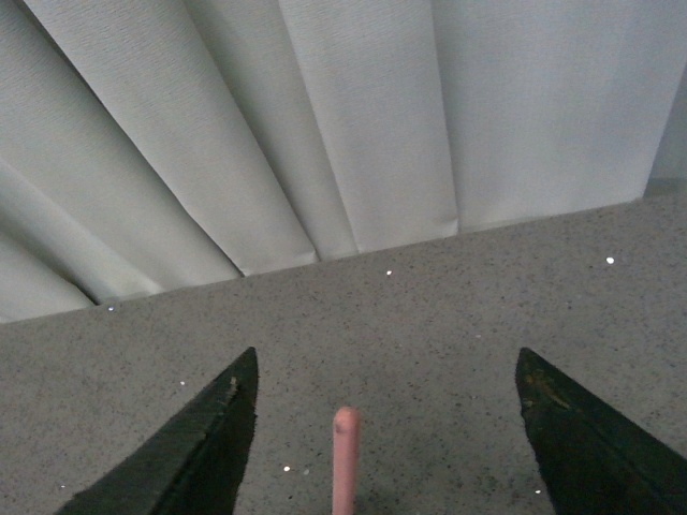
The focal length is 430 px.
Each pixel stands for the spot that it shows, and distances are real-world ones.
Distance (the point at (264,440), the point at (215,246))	179 mm
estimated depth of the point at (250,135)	317 mm
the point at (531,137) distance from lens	336 mm
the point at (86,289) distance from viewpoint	493 mm
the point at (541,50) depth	280 mm
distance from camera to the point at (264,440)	340 mm
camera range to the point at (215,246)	402 mm
